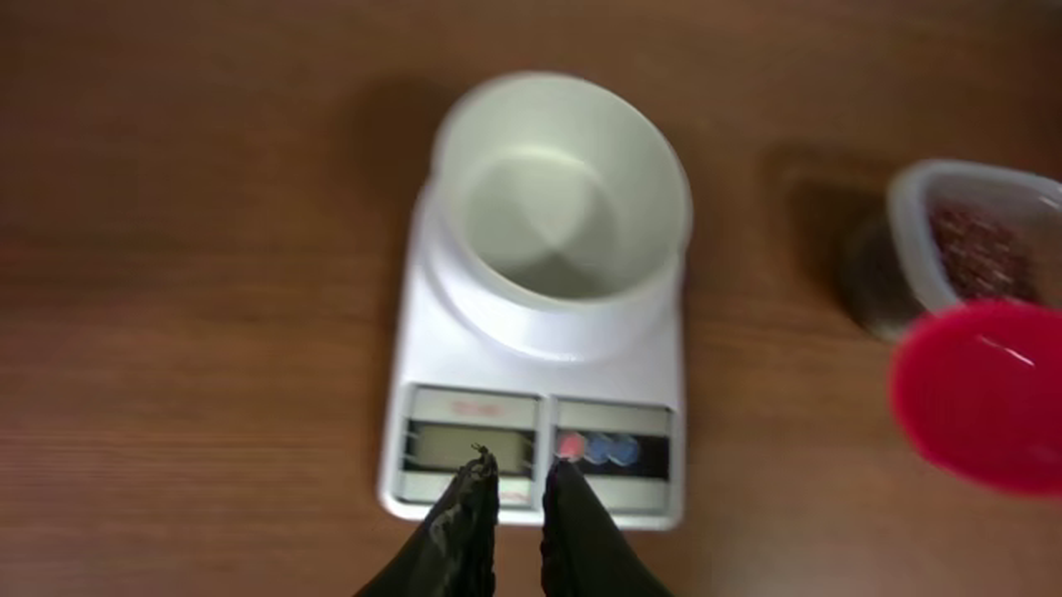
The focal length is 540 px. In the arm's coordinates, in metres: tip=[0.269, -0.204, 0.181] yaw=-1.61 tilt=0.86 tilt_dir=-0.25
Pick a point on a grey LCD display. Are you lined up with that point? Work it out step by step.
Grey LCD display: at (443, 441)
Going straight down, the gripper lands at: (436, 503)
Error right in the image ≈ 0.000 m
Error up in the image ≈ 0.027 m
Image right, in the arm's axes = (cos(yaw), sin(yaw)) = (cos(-1.61), sin(-1.61)) = (-0.039, -0.999)
Image up, in the arm's axes = (-sin(yaw), cos(yaw)) = (0.999, -0.039)
Move = error right × image right + error up × image up = 0.000 × (-0.039, -0.999) + 0.027 × (0.999, -0.039) = (0.027, -0.001) m
Target = tip + move = (0.269, -0.204) + (0.027, -0.001) = (0.296, -0.205) m
Length of the move = √(0.027² + (-0.001)²) = 0.027 m
Lined up (within 0.02 m)? 0.027 ≥ 0.02, so no
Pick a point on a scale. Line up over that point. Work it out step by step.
Scale: at (536, 375)
Going straight down, the gripper lands at: (436, 503)
Error right in the image ≈ 0.045 m
Error up in the image ≈ 0.062 m
Image right, in the arm's axes = (cos(yaw), sin(yaw)) = (cos(-1.61), sin(-1.61)) = (-0.039, -0.999)
Image up, in the arm's axes = (-sin(yaw), cos(yaw)) = (0.999, -0.039)
Move = error right × image right + error up × image up = 0.045 × (-0.039, -0.999) + 0.062 × (0.999, -0.039) = (0.060, -0.047) m
Target = tip + move = (0.269, -0.204) + (0.060, -0.047) = (0.329, -0.251) m
Length of the move = √(0.060² + (-0.047)²) = 0.076 m
Lined up already (within 0.02 m)? 0.076 ≥ 0.02, so no
